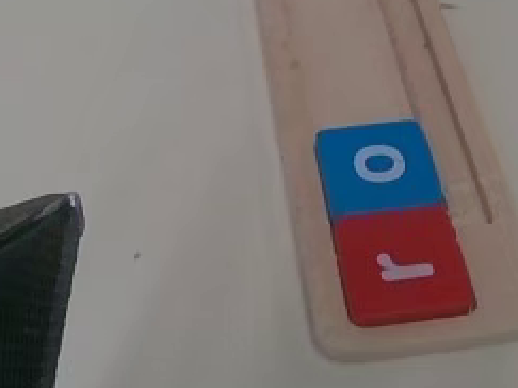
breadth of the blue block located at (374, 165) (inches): 1.2
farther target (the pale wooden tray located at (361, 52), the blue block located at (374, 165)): pale wooden tray
